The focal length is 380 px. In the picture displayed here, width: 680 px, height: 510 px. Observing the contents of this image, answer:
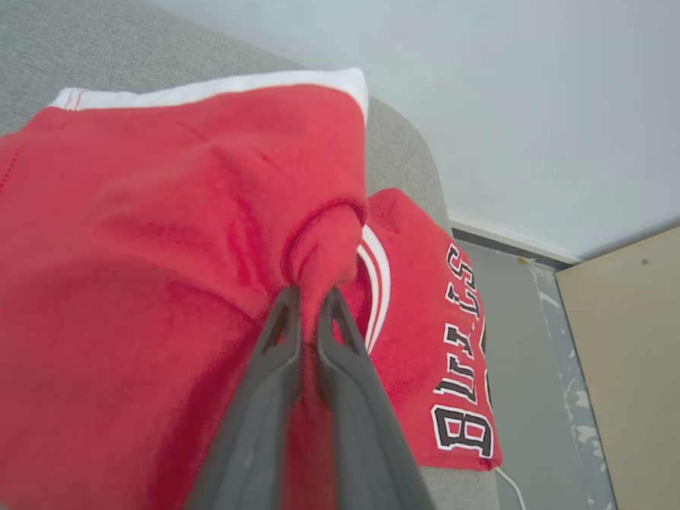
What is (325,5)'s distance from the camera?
0.43 m

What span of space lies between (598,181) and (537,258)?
0.30m

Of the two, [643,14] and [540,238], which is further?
[540,238]

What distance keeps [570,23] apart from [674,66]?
0.18m

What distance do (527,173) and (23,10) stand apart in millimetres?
700

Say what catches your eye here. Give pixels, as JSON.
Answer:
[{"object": "folded red garment", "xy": [102, 289]}]

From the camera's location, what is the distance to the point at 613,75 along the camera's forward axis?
0.53 meters

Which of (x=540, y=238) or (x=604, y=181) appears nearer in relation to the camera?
(x=604, y=181)

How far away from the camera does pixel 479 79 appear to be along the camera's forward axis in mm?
525

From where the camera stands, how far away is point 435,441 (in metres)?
0.23

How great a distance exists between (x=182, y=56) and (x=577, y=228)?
867 mm

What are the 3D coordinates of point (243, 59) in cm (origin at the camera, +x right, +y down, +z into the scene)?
(-7.8, -15.7, 31.1)

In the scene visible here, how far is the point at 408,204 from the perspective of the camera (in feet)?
0.83

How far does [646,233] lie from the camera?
87.7 cm

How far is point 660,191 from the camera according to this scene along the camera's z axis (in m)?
0.74

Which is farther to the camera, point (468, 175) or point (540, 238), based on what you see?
point (540, 238)

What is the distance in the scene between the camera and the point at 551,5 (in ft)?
1.47

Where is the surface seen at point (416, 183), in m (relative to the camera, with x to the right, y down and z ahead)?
(0.074, -0.069, 0.373)
